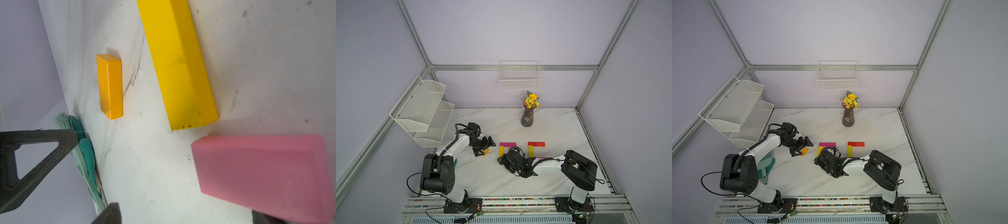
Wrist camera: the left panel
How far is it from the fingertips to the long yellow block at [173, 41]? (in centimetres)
The fingertips are 8.6 cm from the long yellow block at [173, 41].
